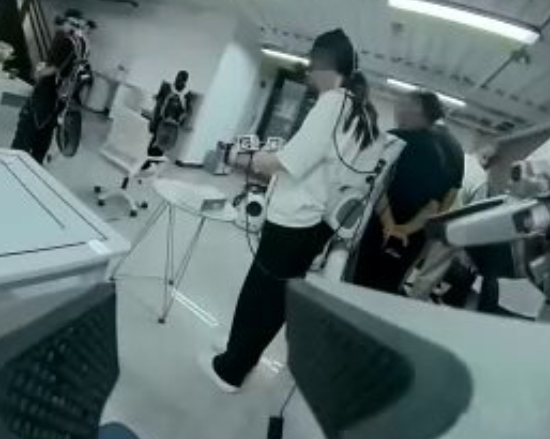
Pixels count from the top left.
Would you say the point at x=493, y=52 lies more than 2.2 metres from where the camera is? Yes
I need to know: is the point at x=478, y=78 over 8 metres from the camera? No
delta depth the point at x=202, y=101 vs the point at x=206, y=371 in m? About 2.97 metres
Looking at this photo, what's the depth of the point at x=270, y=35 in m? About 4.66 metres
